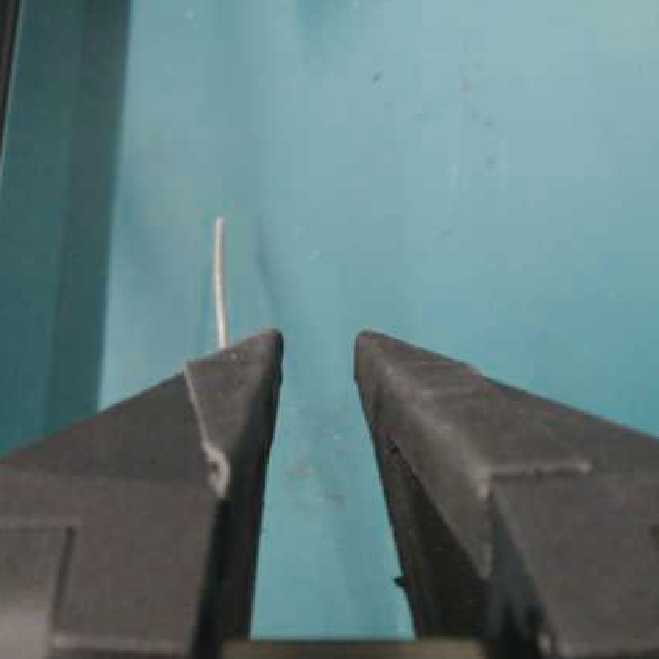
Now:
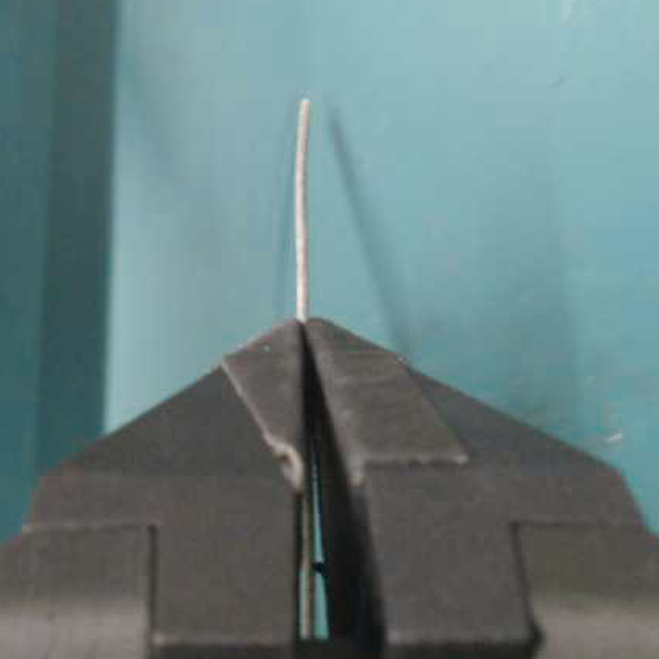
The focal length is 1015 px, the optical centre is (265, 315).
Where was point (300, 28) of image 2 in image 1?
[254, 181]
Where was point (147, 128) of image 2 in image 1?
[135, 251]
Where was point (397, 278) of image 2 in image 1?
[322, 368]
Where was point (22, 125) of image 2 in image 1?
[39, 245]
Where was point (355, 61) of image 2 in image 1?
[295, 207]
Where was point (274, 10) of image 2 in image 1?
[235, 167]
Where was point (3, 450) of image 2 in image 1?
hidden
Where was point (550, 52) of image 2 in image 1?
[440, 205]
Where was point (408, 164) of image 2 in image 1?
[332, 284]
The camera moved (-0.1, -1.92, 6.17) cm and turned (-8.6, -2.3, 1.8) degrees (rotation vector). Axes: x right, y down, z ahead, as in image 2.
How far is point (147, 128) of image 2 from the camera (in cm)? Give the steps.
In image 1: (135, 251)
Lens distortion: small
With the camera's turn undone = (135, 251) rotated by (8.6, 2.3, -1.8) degrees = (170, 100)
Disparity in y = 100 − 128 = -28 px
Pixels from centre = 100 − 315 = -215 px
Depth = (focal length × move down − pixels from centre × move ahead) / disparity = (1015 × (-1.92) − (-215) × 6.17) / (-28) = (-1948.8 − (-1326.55)) / (-28) = -622.25 / (-28) = 22.2 cm
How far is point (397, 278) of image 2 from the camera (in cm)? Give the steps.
In image 1: (322, 368)
Lens distortion: small
With the camera's turn undone = (322, 368) rotated by (8.6, 2.3, -1.8) degrees = (363, 213)
Disparity in y = 213 − 278 = -65 px
Pixels from centre = 213 − 315 = -102 px
Depth = (focal length × move down − pixels from centre × move ahead) / disparity = (1015 × (-1.92) − (-102) × 6.17) / (-65) = (-1948.8 − (-629.34)) / (-65) = -1319.46 / (-65) = 20.3 cm
